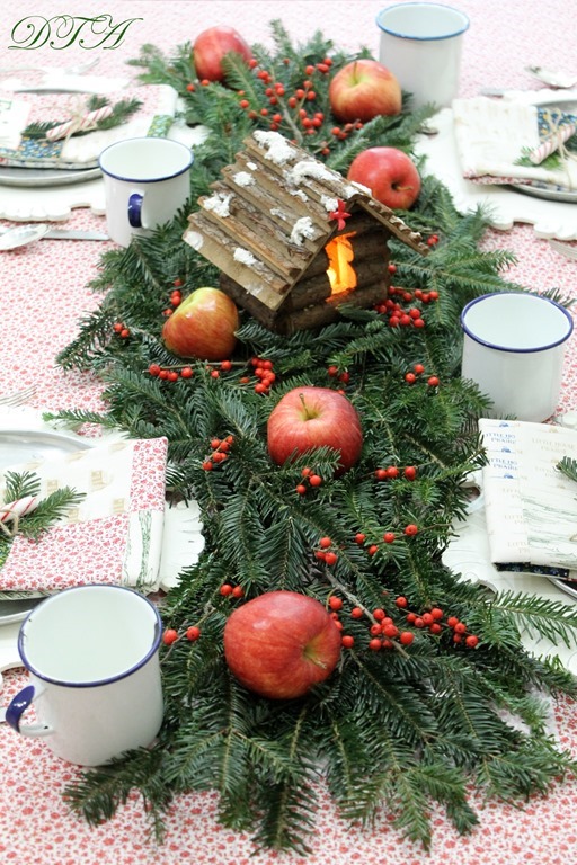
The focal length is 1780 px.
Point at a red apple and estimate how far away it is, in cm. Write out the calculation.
Pixel: (281, 644)
Edges: (224, 645), (339, 642)
Size in pixels = sqrt((339 - 224)**2 + (645 - 642)**2) = 115 px
Physical size ~ 6.9 cm
Distance = focal length * physical size / size in pixels = 1780 * 6.9 / 115 = 106.8 cm
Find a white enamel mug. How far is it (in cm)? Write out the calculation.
Pixel: (91, 672)
Edges: (82, 765), (98, 585)
Size in pixels = sqrt((98 - 82)**2 + (765 - 585)**2) = 181 px
Physical size ~ 10.7 cm
Distance = focal length * physical size / size in pixels = 1780 * 10.7 / 181 = 105.2 cm
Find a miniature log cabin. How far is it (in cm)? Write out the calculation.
Pixel: (294, 237)
Edges: (206, 196), (389, 282)
Size in pixels = sqrt((389 - 206)**2 + (282 - 196)**2) = 202 px
Physical size ~ 15.2 cm
Distance = focal length * physical size / size in pixels = 1780 * 15.2 / 202 = 133.9 cm
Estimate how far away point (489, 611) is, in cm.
111.5
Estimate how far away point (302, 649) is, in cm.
106.4
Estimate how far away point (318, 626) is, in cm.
106.8
